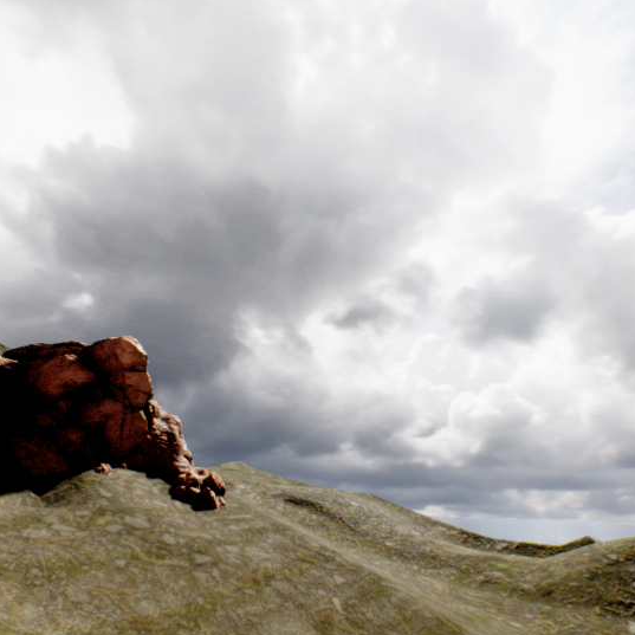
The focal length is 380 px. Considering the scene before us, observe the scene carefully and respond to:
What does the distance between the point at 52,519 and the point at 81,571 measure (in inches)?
143

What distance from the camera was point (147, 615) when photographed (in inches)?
438

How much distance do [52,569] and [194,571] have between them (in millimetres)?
4892

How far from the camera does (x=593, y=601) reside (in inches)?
941

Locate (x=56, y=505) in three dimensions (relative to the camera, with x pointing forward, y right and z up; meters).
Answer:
(16.11, -11.44, -8.35)

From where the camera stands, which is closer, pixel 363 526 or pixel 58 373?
pixel 58 373

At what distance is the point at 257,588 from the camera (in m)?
14.4

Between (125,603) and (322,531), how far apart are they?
2762 cm

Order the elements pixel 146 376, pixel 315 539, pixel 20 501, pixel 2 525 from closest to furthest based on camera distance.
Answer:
pixel 2 525 → pixel 20 501 → pixel 315 539 → pixel 146 376

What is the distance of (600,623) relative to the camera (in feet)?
70.5

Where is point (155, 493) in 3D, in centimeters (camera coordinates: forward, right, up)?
(2041, -897, -991)

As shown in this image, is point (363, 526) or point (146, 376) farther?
point (363, 526)

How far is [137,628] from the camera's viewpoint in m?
10.4

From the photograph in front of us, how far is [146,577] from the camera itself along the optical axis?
12.9 metres

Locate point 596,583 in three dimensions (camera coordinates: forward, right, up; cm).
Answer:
(2529, 1946, -1874)

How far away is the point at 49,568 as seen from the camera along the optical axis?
11.4 m

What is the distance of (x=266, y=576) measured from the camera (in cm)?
1536

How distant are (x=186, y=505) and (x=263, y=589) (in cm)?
767

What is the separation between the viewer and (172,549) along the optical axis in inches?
594

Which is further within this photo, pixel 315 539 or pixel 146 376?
pixel 146 376

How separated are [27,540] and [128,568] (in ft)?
11.2

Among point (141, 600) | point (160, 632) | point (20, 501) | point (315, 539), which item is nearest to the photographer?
point (160, 632)

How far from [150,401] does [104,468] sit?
776 cm
